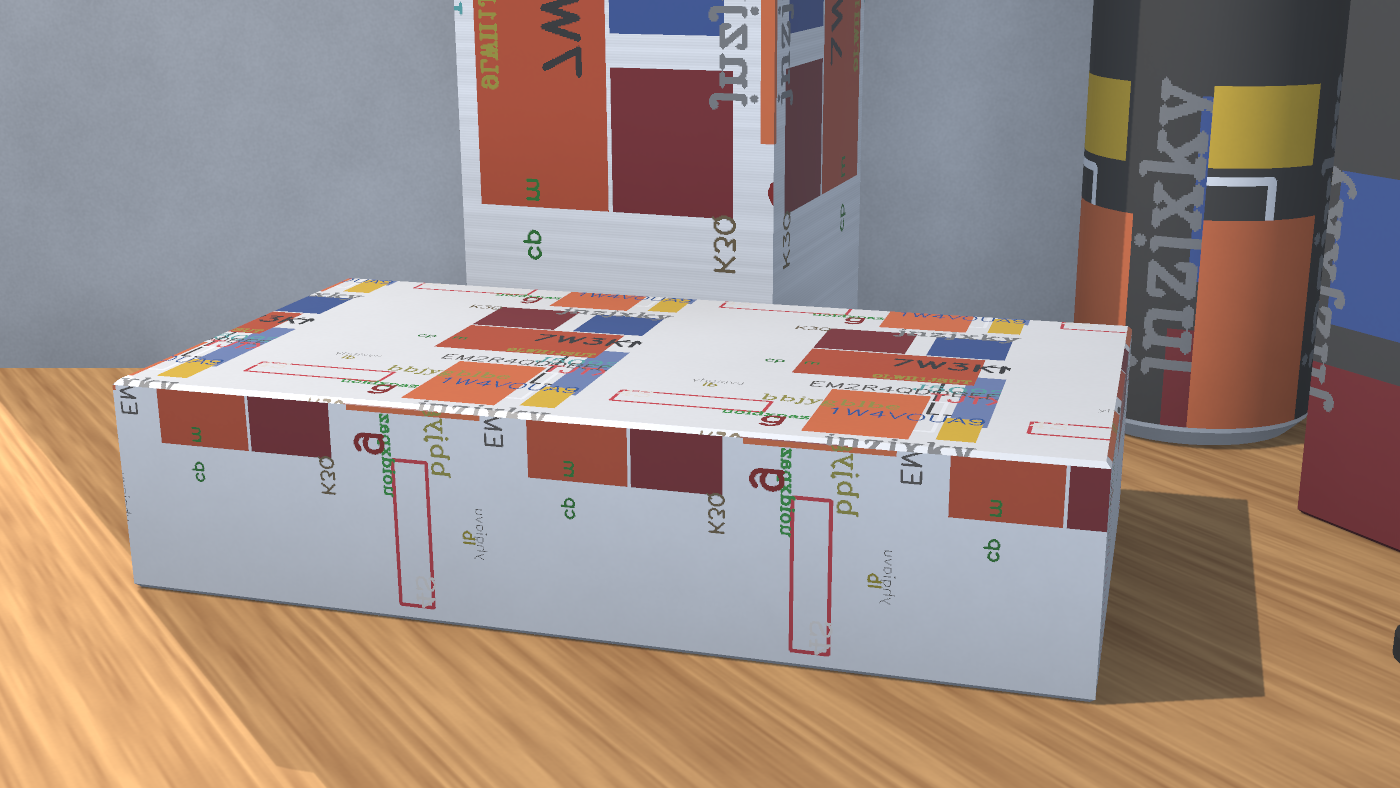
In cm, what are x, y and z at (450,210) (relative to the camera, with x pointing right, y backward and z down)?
(-6.2, -40.8, -4.6)

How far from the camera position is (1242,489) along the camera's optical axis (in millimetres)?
329

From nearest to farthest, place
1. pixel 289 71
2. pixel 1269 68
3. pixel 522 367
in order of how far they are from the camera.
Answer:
pixel 522 367 < pixel 1269 68 < pixel 289 71

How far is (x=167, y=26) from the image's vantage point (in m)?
0.40

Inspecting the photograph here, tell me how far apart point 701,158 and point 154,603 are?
13.1 cm

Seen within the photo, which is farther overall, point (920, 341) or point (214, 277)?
point (214, 277)

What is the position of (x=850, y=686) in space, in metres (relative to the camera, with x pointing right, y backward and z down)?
(0.023, -0.247, 0.044)

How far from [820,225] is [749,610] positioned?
4.85 inches

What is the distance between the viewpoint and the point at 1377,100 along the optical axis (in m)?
0.29

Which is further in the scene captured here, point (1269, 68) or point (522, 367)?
point (1269, 68)

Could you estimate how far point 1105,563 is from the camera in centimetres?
23.8

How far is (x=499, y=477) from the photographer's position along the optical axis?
10.14 inches

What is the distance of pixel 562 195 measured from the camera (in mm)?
335

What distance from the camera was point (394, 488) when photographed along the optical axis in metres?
0.26

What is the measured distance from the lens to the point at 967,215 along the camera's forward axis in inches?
16.01

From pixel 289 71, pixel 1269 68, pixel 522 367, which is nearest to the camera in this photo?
pixel 522 367

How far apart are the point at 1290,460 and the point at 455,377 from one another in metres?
0.18

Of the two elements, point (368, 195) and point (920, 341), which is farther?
point (368, 195)

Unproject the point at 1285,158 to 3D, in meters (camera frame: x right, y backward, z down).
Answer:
(0.120, -0.336, -0.048)

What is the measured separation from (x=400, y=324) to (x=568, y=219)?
0.05 meters

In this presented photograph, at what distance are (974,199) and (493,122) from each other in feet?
0.43

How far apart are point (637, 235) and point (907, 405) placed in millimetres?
93

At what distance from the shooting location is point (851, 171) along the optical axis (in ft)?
1.22
